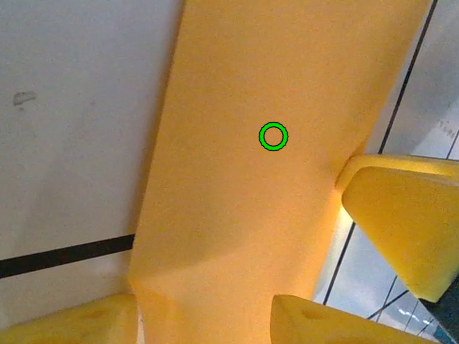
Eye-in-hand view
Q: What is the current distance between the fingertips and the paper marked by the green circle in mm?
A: 50 mm.
